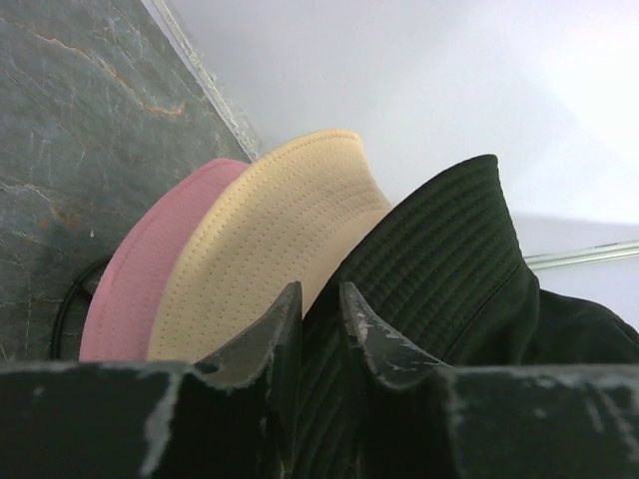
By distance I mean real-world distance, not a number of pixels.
**Distance of pixel (330, 254) relative to pixel (606, 277)? Reply in plain English.**
Estimated: 103.9 centimetres.

**Pixel (606, 277) and pixel (514, 170): which of them is farther from the lens? Reply in plain English.**
Pixel (606, 277), by depth.

**What's the camera depth reading for pixel (421, 337)? Reply in plain English.**
Maybe 15.2 centimetres.

**I want to know how far pixel (254, 133) is from pixel (514, 170). Reply in plain English.**
Close to 44.9 centimetres.

**Next, the distance between pixel (421, 337) and pixel (378, 266). Reply in plain English.**
It's about 3.4 centimetres.

**Tell me the distance from the viewpoint to pixel (378, 266). Reply in plain English.**
Estimated at 14.7 centimetres.

**Compared with pixel (330, 254), is pixel (254, 133) closer to the camera?**
nope

**Looking at this photo, what's the depth of pixel (405, 370)? Reply in plain English.**
It's roughly 7.0 centimetres from the lens.

